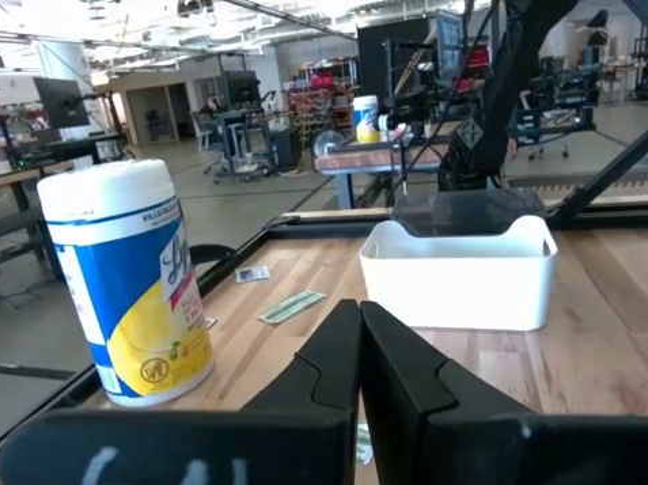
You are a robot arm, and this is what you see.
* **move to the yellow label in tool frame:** Left 6.1 inches, down 5.9 inches and forward 9.2 inches
